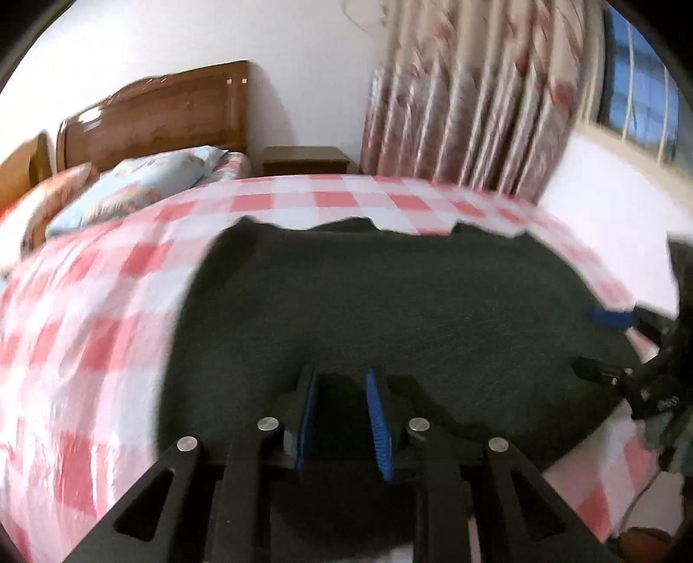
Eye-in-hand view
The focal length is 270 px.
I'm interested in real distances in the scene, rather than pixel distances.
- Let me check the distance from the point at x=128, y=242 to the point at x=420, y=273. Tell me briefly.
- Around 337 mm.
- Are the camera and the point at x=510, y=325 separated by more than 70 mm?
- Yes.
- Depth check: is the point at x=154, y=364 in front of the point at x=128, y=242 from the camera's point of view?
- Yes.
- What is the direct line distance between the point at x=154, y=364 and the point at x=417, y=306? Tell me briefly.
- Roughly 187 mm.
